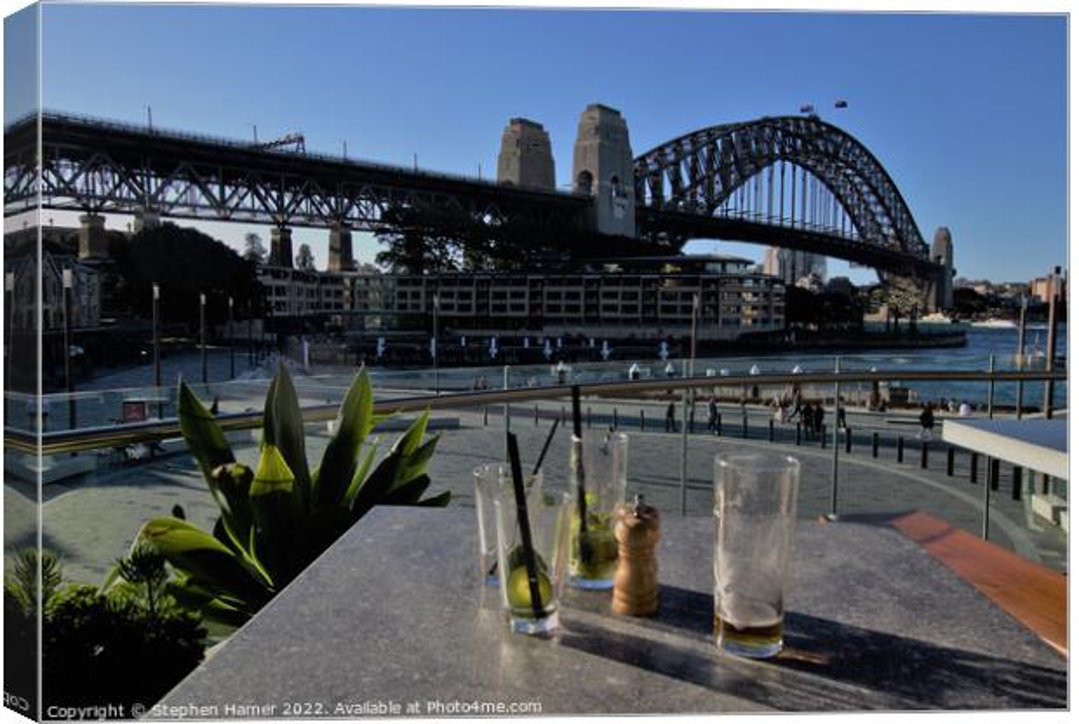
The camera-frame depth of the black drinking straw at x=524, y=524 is 86.3 cm.
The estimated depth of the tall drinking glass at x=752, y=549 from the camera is 82.7 cm.
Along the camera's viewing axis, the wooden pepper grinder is 87.5 cm out.
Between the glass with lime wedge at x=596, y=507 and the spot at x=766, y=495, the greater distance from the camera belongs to the glass with lime wedge at x=596, y=507.
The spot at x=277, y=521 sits 133.8 cm from the camera.
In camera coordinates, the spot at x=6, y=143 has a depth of 130.9 cm.
